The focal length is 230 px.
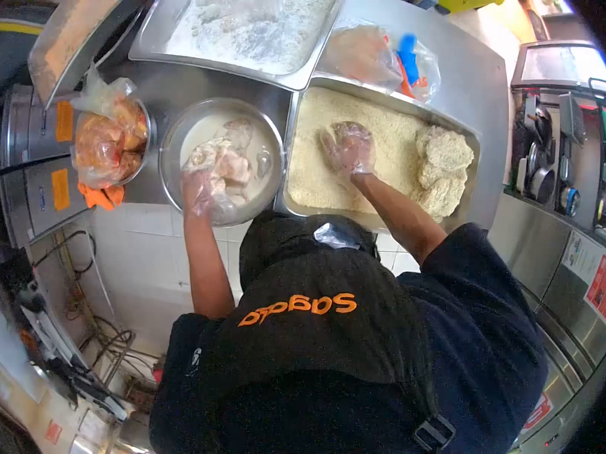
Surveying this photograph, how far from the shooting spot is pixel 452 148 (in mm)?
454

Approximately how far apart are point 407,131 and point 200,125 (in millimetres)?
522

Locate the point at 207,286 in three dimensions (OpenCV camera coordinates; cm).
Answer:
(-17.0, 10.9, 38.3)

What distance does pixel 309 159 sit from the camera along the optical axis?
0.52 metres

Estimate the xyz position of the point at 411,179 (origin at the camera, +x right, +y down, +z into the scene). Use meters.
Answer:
(0.298, -0.128, 0.576)

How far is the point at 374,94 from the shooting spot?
0.48m

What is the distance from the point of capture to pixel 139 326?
169.4 cm

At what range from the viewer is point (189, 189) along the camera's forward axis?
0.36 metres

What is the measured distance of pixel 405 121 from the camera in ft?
1.72

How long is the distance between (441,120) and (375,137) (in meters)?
0.21

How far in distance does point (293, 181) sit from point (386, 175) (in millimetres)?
250

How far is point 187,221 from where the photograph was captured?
0.37 meters

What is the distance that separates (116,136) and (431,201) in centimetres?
76.4

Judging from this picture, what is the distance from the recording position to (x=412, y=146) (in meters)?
0.55

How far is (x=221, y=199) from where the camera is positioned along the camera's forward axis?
15.69 inches

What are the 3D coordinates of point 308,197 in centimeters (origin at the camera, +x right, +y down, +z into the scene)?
(1.3, -7.1, 55.3)
